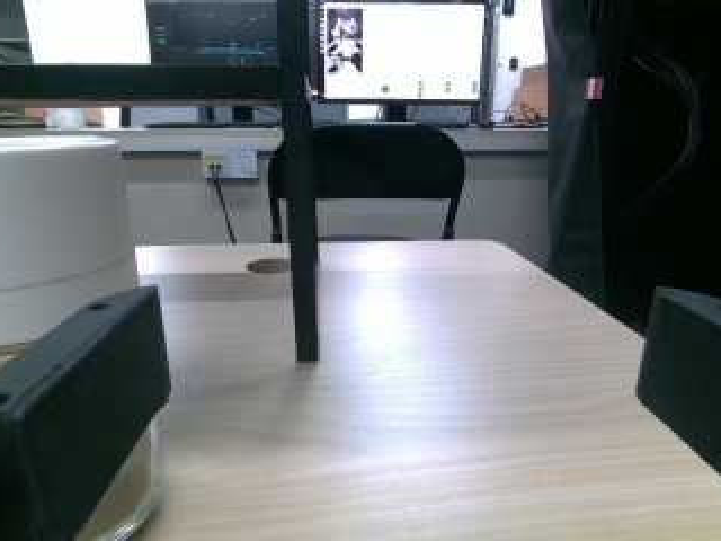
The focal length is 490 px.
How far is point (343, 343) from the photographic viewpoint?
32.7cm

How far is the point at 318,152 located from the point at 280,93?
75.6 cm

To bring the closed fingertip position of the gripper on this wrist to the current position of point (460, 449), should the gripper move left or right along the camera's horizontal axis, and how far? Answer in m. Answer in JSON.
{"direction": "right", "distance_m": 0.038}

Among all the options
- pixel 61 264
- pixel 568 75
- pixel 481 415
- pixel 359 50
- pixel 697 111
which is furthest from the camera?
pixel 359 50

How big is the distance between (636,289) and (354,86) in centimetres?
111.7

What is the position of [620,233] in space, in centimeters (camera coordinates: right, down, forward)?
(66.0, -9.4, 124.5)

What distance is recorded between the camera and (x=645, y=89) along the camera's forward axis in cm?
120.1

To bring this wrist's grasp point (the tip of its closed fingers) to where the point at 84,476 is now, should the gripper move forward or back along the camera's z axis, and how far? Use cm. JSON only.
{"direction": "back", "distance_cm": 4.5}

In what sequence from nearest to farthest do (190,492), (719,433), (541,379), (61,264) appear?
(719,433) → (61,264) → (190,492) → (541,379)

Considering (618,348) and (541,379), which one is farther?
(618,348)

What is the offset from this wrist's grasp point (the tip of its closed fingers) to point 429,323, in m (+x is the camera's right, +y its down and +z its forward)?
(0.042, 0.032, 0.244)

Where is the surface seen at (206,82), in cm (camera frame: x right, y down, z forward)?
(-8.4, -10.2, 26.4)

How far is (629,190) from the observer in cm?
124.6

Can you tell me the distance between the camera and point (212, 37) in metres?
1.68

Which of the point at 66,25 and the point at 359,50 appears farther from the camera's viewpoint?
the point at 66,25

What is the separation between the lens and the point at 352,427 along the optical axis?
0.24 meters

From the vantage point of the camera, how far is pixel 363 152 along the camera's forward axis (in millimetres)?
1026

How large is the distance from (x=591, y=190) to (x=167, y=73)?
1.22 meters

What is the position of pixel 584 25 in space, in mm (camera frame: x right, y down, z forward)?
(544, -593, 1186)

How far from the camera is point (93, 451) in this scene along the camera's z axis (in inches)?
2.75

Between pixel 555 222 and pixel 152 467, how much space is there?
129.7 centimetres

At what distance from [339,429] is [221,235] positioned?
4.570 ft

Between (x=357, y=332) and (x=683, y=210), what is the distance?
117.0 centimetres

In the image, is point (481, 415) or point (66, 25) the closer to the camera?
point (481, 415)

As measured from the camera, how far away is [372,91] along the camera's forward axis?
68.42 inches

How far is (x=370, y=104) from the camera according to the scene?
1753 mm

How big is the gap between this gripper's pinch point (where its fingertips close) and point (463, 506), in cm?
12.1
